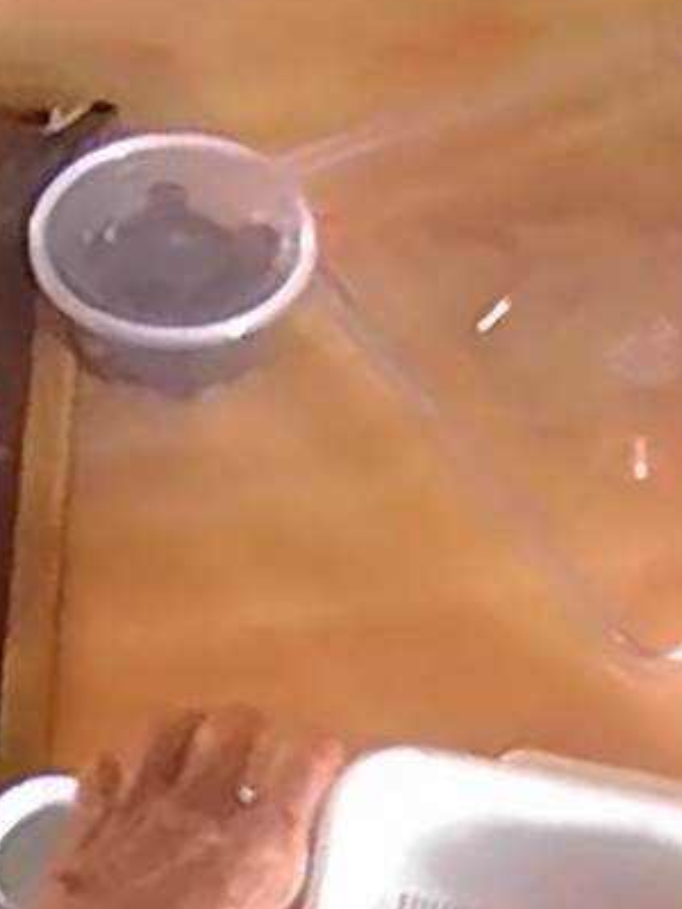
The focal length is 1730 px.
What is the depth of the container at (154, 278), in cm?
72.9
